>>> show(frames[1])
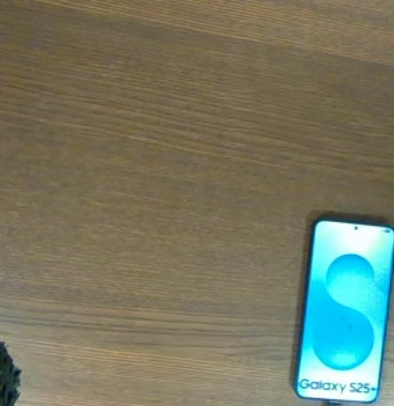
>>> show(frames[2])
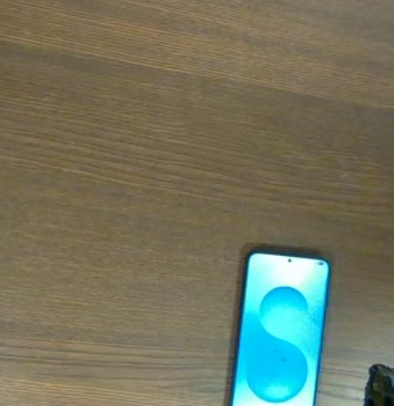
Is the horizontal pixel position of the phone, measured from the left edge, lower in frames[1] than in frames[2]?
no

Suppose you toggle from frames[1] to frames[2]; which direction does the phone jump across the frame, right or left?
left

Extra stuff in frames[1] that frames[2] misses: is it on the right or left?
left

